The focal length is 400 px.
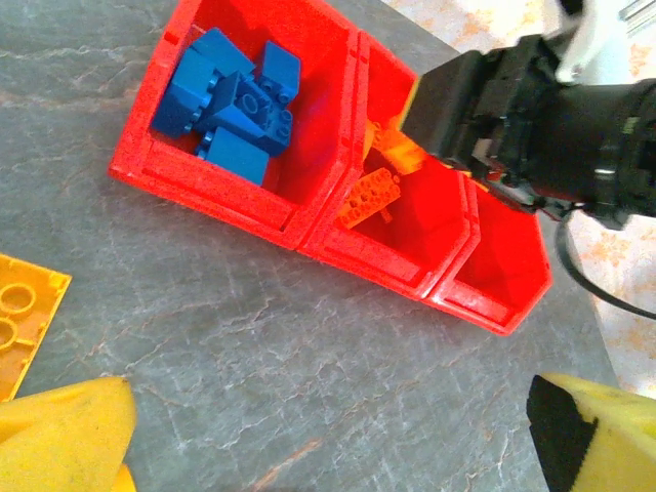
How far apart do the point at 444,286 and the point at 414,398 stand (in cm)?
9.3

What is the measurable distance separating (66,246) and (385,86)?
27.2 cm

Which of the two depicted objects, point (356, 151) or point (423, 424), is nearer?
point (356, 151)

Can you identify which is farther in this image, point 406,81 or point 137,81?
point 406,81

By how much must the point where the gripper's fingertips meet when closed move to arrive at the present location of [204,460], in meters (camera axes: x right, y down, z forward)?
(-0.065, 0.081, 0.123)

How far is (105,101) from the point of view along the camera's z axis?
0.827ft

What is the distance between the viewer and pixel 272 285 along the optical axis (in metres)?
0.280

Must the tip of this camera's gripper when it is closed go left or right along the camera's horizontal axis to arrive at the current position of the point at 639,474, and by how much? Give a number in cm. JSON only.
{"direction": "right", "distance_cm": 4.6}

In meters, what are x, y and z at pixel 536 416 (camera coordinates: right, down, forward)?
(0.048, 0.038, 0.089)

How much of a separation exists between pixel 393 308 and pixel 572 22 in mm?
229

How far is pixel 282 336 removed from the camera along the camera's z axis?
271 millimetres

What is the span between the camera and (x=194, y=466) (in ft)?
0.697

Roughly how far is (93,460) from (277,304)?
19.6cm

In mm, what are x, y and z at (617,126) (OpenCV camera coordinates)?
(125, -51, 169)

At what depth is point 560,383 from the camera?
81 millimetres

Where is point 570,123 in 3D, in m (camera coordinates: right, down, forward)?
(0.114, -0.057, 0.184)

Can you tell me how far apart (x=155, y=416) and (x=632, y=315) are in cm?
69.0

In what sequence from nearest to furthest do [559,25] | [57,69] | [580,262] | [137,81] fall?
[559,25]
[57,69]
[137,81]
[580,262]

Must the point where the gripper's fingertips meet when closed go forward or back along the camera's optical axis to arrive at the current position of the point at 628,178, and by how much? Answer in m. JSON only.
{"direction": "forward", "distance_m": 0.074}

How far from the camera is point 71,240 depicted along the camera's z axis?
21.4 cm

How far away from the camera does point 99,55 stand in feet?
0.856

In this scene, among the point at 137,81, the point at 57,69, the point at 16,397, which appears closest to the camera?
the point at 16,397

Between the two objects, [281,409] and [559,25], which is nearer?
[559,25]

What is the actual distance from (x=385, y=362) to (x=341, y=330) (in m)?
0.048

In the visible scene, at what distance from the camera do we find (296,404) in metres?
0.261

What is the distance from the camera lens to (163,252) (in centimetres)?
24.2

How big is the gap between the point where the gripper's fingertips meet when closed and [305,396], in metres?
0.185
